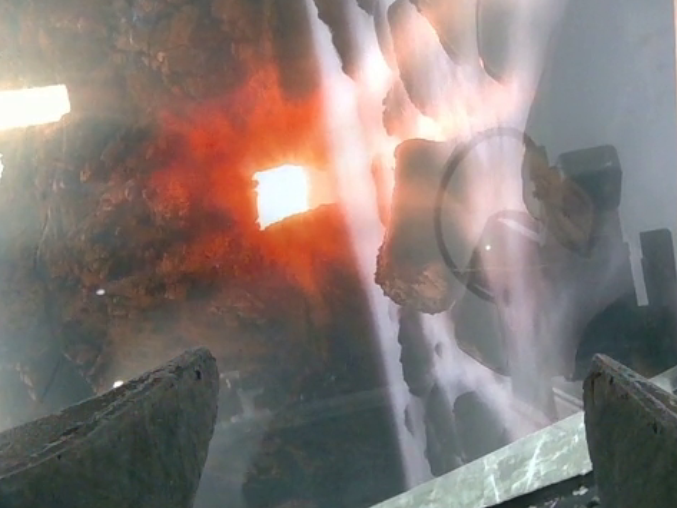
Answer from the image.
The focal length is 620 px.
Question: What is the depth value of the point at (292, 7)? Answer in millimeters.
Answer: Roughly 237 millimeters.

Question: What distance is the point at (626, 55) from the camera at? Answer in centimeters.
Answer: It's about 29.4 centimeters away.

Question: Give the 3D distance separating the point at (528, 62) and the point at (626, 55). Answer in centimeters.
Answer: 6.1 centimeters or so.

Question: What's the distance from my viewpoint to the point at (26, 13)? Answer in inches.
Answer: Approximately 8.3 inches.

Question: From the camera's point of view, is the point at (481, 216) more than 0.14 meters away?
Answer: Yes.

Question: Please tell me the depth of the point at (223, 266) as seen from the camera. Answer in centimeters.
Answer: Depth: 24.2 centimeters.

